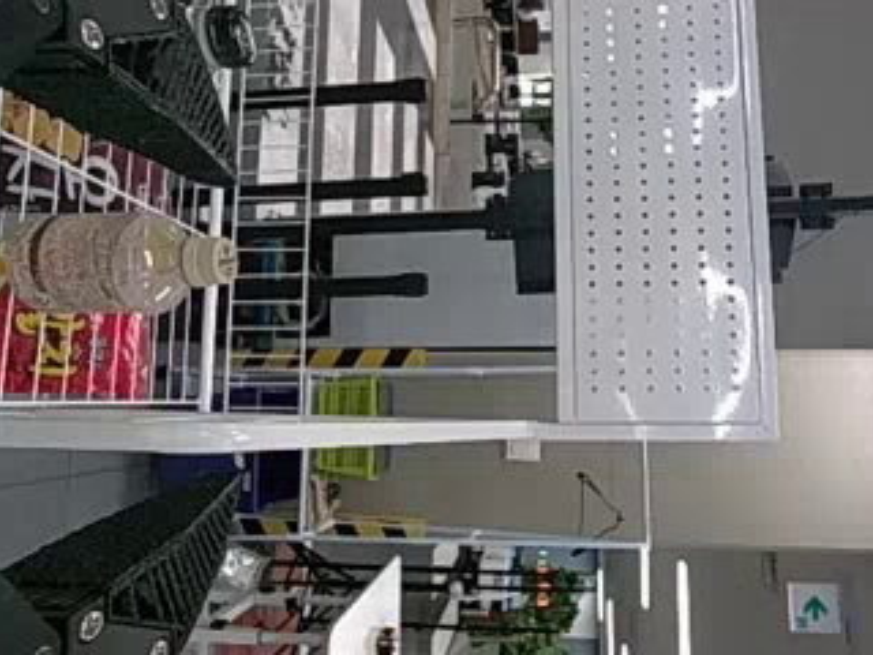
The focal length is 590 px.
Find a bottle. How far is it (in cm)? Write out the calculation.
Position in the image: (94, 263)
Endpoints: (9, 263), (235, 263)
Span in the image = 235 − 9 = 226 px
Physical span ≈ 13.5 cm
Distance = focal length × physical span ÷ span in the image = 590 × 13.5 ÷ 226 = 35.2 cm
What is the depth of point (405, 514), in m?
2.200
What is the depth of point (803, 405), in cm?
205.2
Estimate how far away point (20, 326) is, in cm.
42.1
